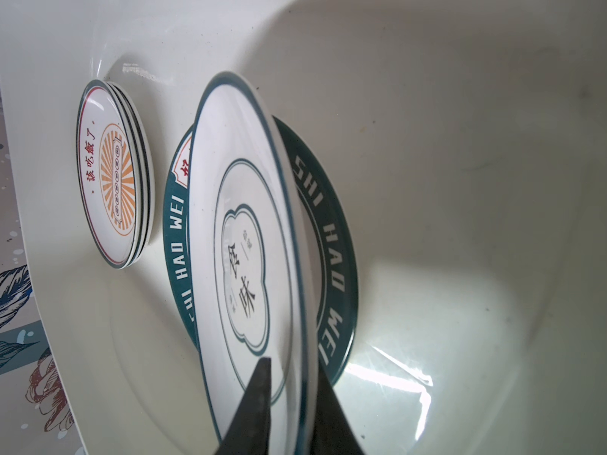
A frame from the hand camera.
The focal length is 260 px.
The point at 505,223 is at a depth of 91 mm.
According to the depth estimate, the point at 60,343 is 255 mm from the camera.
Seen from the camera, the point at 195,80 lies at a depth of 177 mm.
